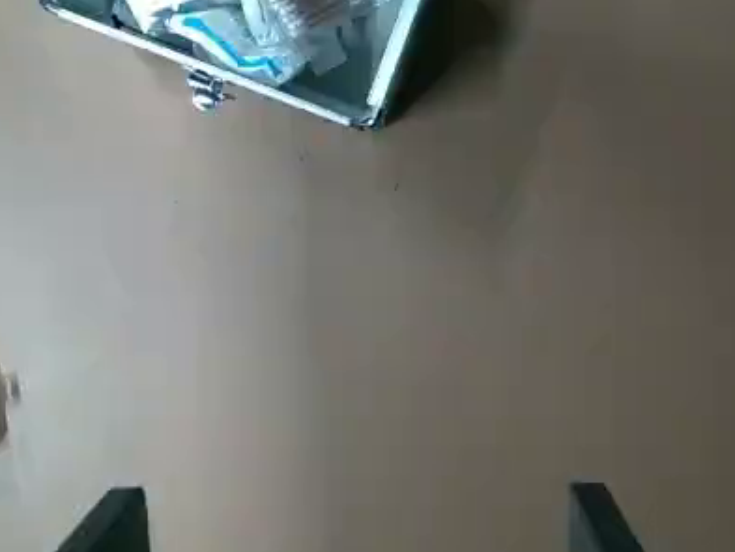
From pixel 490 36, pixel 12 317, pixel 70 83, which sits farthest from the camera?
pixel 12 317

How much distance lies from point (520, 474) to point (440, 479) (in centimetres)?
7.2

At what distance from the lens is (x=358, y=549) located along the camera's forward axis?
680 mm

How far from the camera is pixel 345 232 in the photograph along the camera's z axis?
628mm

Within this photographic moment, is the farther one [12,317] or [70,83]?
[12,317]

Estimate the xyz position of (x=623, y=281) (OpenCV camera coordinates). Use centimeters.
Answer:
(22.1, 0.5, 61.4)

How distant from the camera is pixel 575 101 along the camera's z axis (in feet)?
1.940

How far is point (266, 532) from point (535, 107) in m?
0.453

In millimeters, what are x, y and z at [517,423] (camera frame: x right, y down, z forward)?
(133, 131, 645)

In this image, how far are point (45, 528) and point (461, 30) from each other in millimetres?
592

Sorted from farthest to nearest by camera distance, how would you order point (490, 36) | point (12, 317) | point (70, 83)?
1. point (12, 317)
2. point (70, 83)
3. point (490, 36)

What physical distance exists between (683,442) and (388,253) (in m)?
0.312

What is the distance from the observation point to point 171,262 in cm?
64.7

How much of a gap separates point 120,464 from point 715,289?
1.822 feet

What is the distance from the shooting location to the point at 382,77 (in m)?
0.491

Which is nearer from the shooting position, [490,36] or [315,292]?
[490,36]

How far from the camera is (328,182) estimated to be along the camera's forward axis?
62.2 centimetres

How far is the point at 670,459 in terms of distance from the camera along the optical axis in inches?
25.16

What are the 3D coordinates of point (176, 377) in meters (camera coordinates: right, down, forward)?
(-0.171, 0.090, 0.665)

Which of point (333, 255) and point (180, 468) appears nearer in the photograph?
point (333, 255)

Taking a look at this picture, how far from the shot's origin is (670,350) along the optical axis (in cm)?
62.2

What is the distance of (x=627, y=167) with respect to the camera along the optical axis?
0.597 meters

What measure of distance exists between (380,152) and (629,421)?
323 millimetres
